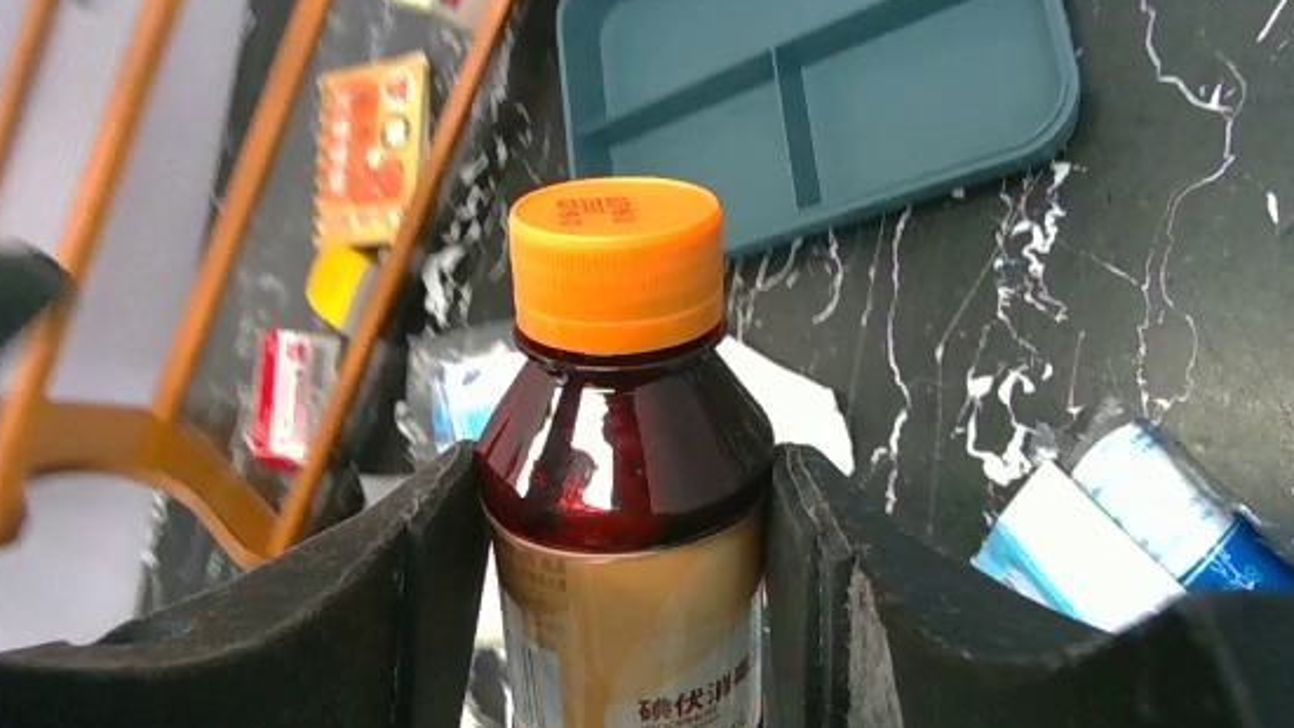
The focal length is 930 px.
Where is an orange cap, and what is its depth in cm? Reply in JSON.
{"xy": [618, 264], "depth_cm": 11.6}
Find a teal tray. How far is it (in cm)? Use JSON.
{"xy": [832, 48], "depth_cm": 37.6}
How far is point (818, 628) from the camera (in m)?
0.10
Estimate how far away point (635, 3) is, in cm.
44.5
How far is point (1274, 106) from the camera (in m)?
0.29
